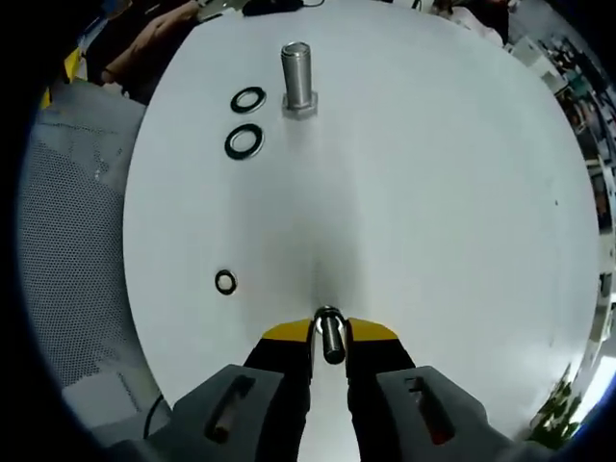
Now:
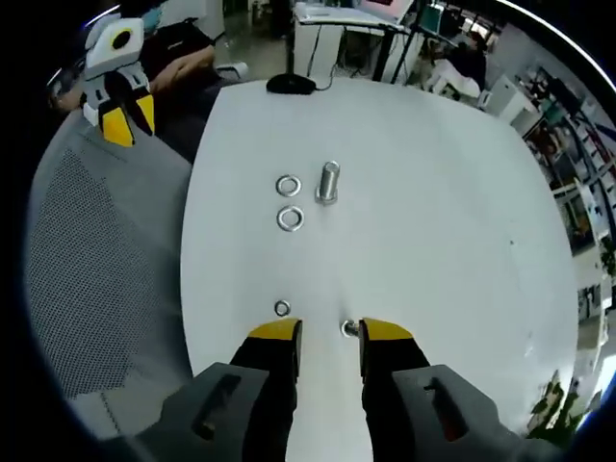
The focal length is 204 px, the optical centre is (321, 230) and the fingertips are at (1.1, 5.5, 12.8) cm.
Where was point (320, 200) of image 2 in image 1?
[290, 111]
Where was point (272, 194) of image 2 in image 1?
[225, 113]
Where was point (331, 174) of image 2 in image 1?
[297, 58]
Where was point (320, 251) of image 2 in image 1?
[285, 187]
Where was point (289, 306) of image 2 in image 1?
[236, 278]
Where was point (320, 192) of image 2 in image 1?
[289, 95]
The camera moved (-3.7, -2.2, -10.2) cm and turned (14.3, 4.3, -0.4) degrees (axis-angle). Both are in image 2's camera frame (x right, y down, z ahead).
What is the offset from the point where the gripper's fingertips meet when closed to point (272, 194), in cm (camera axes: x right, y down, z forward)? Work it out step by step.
Same point in image 1: (225, 113)
Lens distortion: too large to triangulate
Depth by eye ≈ 27.8 cm
Right of the camera ≈ -6.9 cm
Down from the camera ≈ -5.0 cm
Offset = (right, down, depth) - fingertips = (-6.9, -5.0, 27.8) - (1.1, 5.5, 12.8) = (-8.0, -10.5, 15.0) cm
Between the fingers? no
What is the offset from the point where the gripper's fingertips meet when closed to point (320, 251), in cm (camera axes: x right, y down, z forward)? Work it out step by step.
Same point in image 1: (285, 187)
Lens distortion: small
With the camera's turn undone = (285, 187) rotated by (-14.3, -4.3, 0.4) degrees = (270, 238)
Disparity in x = 270 - 320 = -50 px
Pixels from centre = 270 - 321 = -51 px
Depth = (focal length · move right - pixels from centre · move ahead) / disparity = (204 · (-3.7) - (-51) · (-10.2)) / (-50) = (-754.8 - 520.2) / (-50) = -1275 / (-50) = 25.5 cm
Right of the camera = (x - centre x) · depth / focal length = (320 - 321) · 25.5 / 204 = -0.1 cm
Down from the camera = (y - centre y) · depth / focal length = (251 - 230) · 25.5 / 204 = 2.6 cm
Offset = (right, down, depth) - fingertips = (-0.1, 2.6, 25.5) - (1.1, 5.5, 12.8) = (-1.2, -2.9, 12.7) cm
Between the fingers? no
